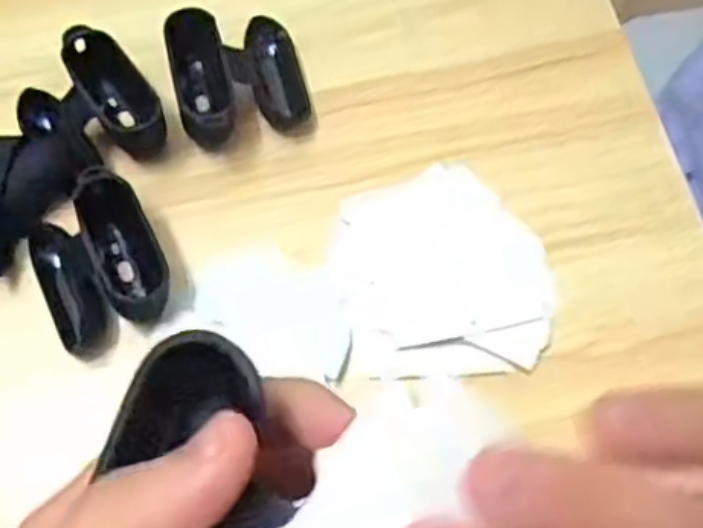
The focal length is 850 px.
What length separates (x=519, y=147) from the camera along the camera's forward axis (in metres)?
0.424

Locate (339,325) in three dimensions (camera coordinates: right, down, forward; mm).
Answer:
(-6, 28, 383)

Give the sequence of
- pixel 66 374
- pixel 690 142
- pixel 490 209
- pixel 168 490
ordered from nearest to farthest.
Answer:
pixel 168 490 → pixel 66 374 → pixel 490 209 → pixel 690 142

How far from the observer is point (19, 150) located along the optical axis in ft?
1.292

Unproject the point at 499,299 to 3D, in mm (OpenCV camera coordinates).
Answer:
(66, 16, 384)

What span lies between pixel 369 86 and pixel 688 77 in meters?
0.373

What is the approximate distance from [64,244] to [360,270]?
136mm

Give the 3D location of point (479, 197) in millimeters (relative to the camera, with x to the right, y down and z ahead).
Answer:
(62, -32, 413)

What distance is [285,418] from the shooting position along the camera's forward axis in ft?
0.540

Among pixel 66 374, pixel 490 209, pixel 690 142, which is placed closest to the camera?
pixel 66 374

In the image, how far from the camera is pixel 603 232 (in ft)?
1.329

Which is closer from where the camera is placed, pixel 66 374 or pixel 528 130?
pixel 66 374

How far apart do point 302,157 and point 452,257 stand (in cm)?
9.0

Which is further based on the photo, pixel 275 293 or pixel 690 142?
pixel 690 142

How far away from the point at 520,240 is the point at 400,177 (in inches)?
2.63

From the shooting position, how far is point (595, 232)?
1.328 feet

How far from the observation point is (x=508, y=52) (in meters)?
0.437

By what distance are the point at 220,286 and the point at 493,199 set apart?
0.449 ft

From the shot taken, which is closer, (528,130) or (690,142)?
(528,130)

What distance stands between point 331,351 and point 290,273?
0.144ft

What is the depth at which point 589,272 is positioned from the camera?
1.313ft

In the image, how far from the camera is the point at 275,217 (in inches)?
16.19

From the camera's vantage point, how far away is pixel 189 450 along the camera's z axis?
0.453 feet
